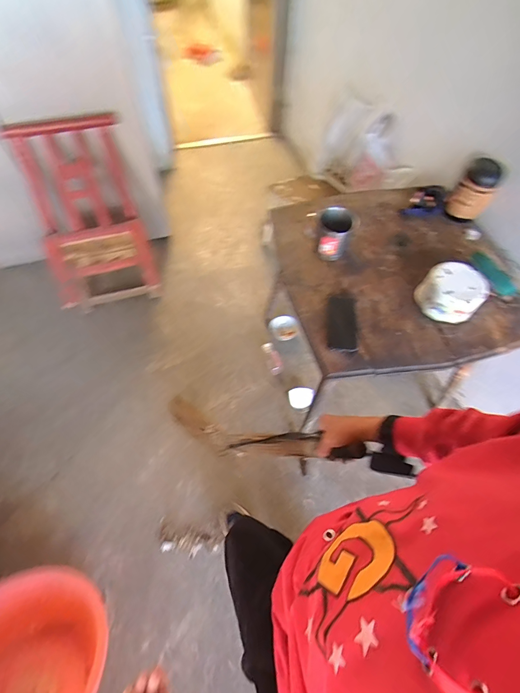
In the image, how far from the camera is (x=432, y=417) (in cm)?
48.9

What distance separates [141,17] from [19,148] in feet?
2.769

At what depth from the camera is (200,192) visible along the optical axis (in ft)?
7.000

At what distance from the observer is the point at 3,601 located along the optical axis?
96.4 cm

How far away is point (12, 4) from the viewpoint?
1.017 meters

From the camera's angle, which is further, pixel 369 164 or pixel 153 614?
pixel 369 164

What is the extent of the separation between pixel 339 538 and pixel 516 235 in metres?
0.920

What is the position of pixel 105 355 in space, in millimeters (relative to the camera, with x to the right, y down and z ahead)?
(-688, 41, 1515)

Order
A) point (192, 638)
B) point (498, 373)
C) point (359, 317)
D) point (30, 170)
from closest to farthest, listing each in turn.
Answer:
point (359, 317)
point (192, 638)
point (498, 373)
point (30, 170)

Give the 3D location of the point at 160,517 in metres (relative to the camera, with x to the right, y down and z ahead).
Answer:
(-0.354, 0.606, 1.202)

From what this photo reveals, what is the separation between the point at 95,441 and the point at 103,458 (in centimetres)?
7.6

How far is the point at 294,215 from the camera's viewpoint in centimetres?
105.8

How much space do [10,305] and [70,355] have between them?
507 mm

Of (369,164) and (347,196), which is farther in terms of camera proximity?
(369,164)

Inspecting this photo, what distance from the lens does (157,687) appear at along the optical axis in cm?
43.2

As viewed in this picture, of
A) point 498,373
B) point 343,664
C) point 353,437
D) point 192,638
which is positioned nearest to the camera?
point 343,664

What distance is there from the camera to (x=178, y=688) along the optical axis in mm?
991

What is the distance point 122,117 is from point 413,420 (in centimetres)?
151.8

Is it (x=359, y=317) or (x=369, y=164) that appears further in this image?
(x=369, y=164)

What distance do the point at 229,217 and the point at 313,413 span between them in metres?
1.393

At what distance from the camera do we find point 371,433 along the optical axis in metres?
0.569

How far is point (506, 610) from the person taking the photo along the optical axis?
17.9cm

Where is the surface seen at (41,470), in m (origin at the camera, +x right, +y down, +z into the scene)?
(-0.830, 0.473, 1.291)
